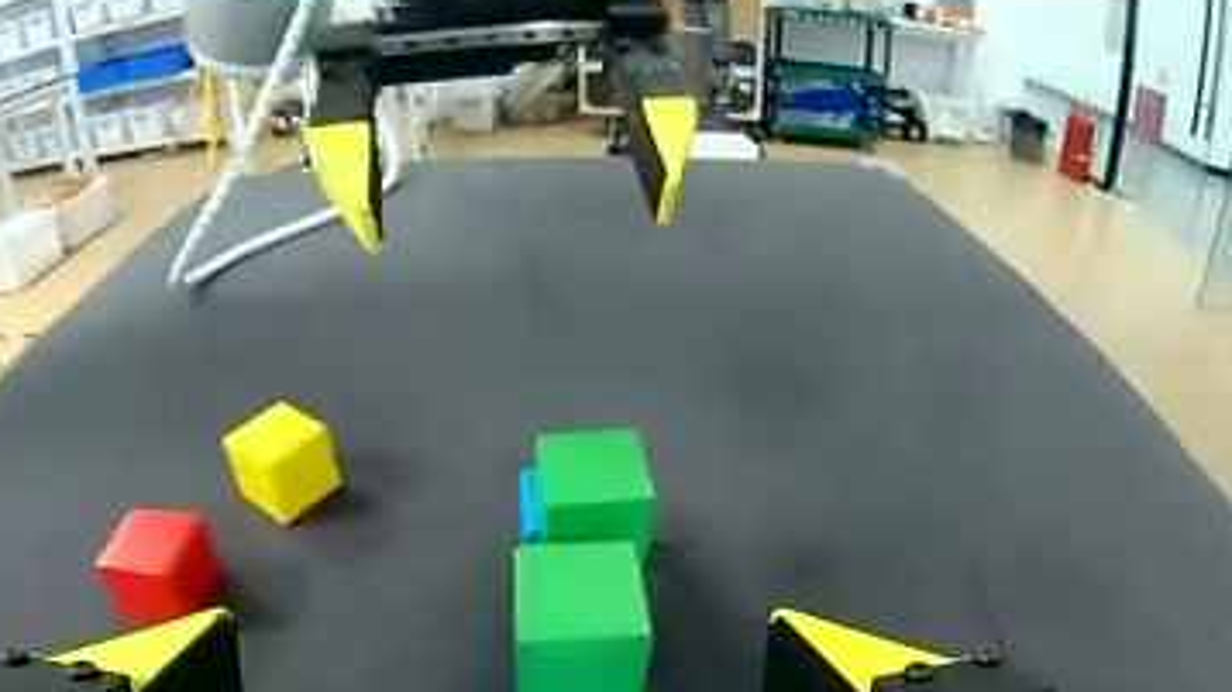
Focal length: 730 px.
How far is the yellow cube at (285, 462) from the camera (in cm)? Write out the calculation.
Physical span ≈ 4.1 cm
Edges: (254, 416), (314, 505)
Span in pixels = √((314 - 254)² + (505 - 416)²) = 107 px
Distance = focal length · physical span / span in pixels = 730 · 4.1 / 107 = 28.0 cm
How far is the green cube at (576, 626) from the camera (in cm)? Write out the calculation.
Physical span ≈ 2.9 cm
Edges: (514, 629), (648, 624)
Span in pixels = √((648 - 514)² + (629 - 624)²) = 134 px
Distance = focal length · physical span / span in pixels = 730 · 2.9 / 134 = 15.8 cm
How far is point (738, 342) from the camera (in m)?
0.37
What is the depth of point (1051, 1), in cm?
337.9
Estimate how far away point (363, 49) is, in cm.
24.3
